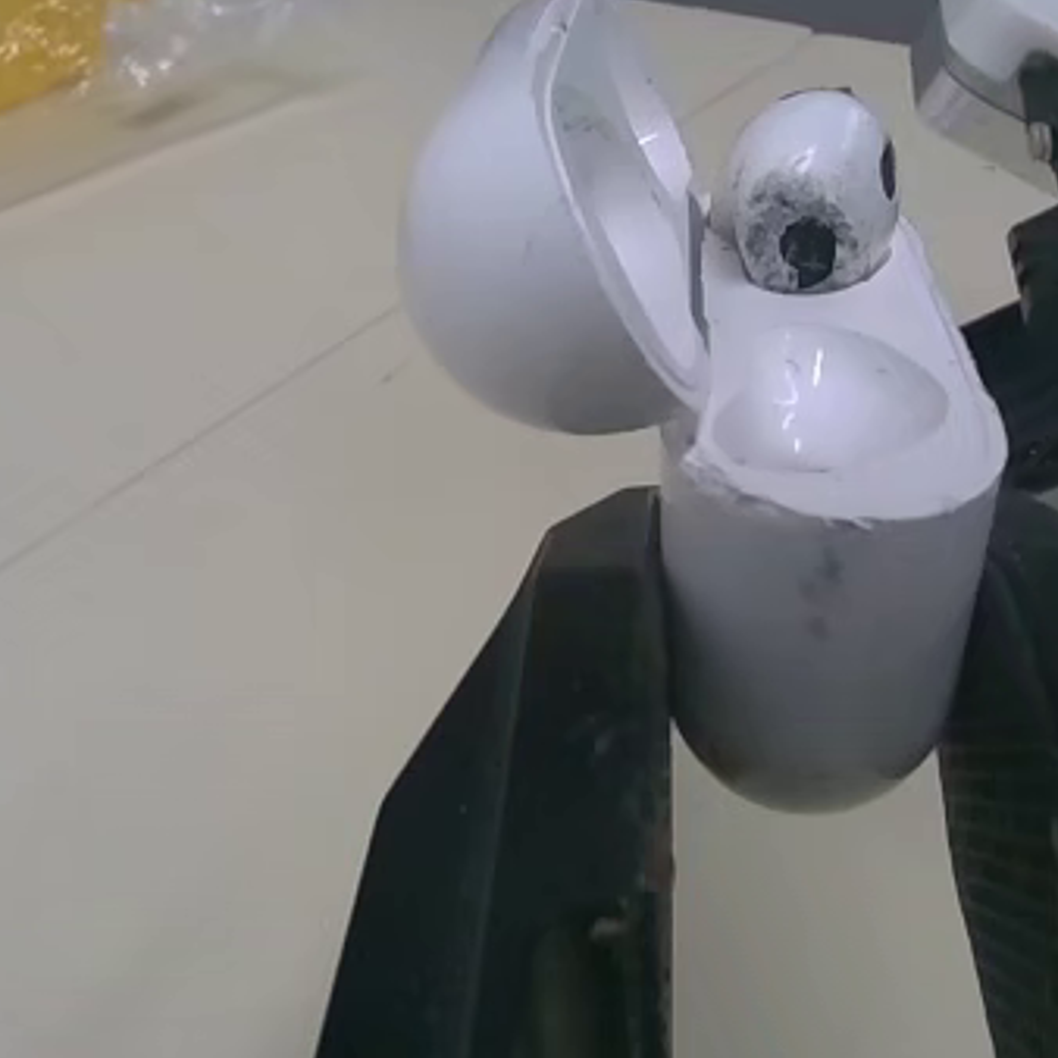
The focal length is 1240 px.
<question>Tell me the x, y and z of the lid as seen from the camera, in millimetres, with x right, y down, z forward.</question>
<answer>[-8, -10, 65]</answer>
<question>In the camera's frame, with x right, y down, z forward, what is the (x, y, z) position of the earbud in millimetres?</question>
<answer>[7, -14, 78]</answer>
